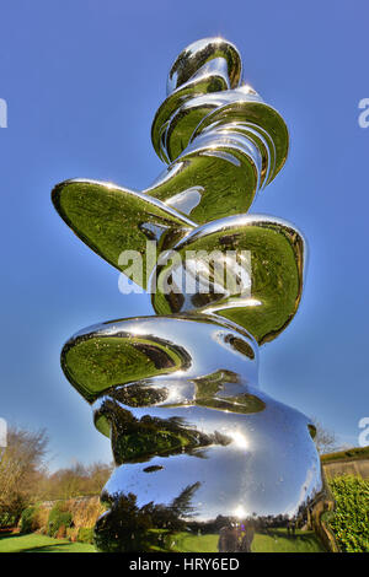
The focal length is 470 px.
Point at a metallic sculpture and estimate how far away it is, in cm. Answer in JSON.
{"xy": [197, 333], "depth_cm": 285.6}
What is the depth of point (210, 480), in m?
2.165
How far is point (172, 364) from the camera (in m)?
2.723
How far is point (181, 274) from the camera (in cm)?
379.6
